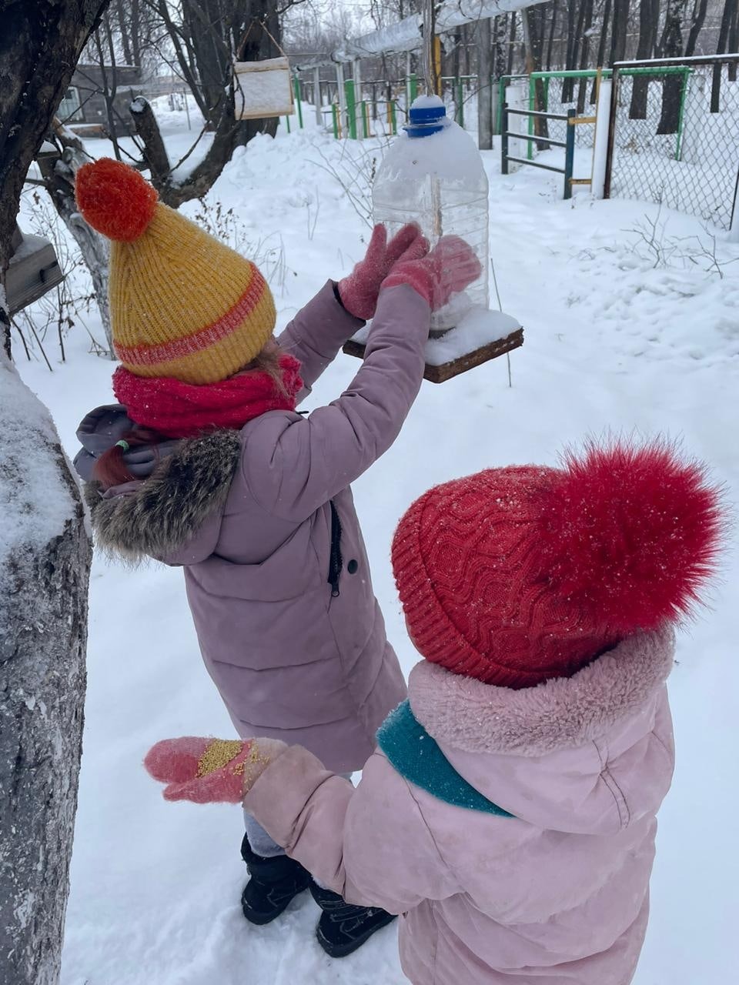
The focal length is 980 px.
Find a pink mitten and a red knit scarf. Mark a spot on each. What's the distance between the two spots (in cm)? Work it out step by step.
Pink mitten: pixel (210, 766), depth ~ 105.4 cm
Red knit scarf: pixel (206, 399), depth ~ 109.5 cm
Offset in the image plane ~ 40.1 cm
Depth offset = 109.5 - 105.4 = 4.1 cm
Distance = sqrt(offset in the image plane**2 + depth offset**2) = sqrt(40.1**2 + 4.1**2) = 40.3 cm
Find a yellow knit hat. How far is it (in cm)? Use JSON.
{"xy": [172, 284], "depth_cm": 107.1}
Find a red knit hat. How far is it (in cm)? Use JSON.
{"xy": [555, 560], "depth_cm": 85.9}
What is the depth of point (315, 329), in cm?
135.0
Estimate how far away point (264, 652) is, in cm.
124.6
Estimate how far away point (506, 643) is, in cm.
89.4
